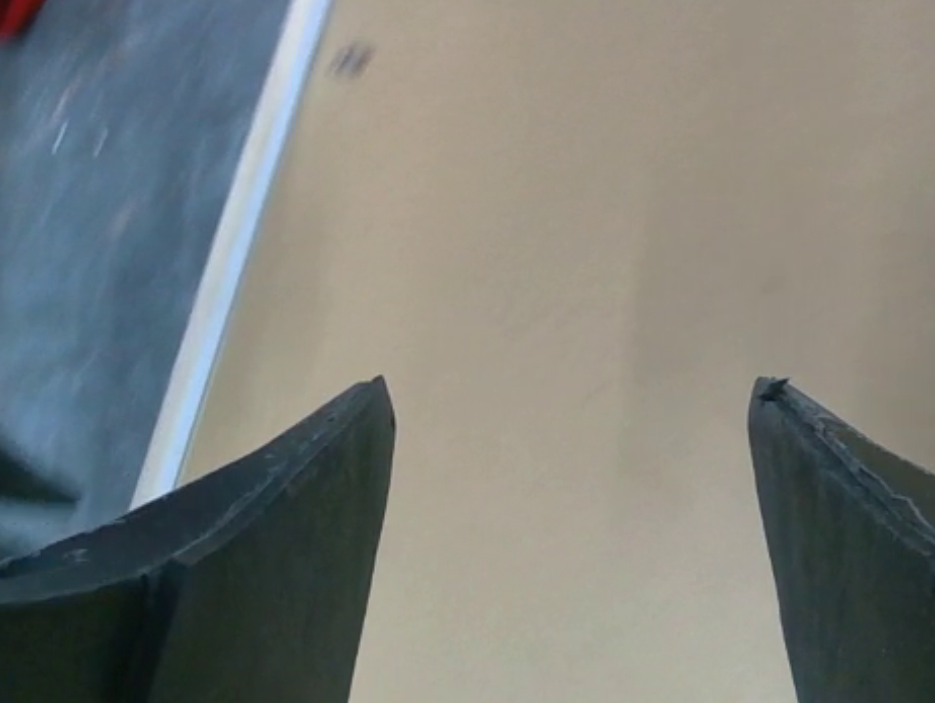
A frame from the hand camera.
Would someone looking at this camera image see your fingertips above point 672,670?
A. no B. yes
B.
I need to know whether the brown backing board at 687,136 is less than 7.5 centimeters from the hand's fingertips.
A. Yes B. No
B.
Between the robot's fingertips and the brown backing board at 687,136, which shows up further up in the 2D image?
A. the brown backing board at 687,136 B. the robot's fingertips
A.
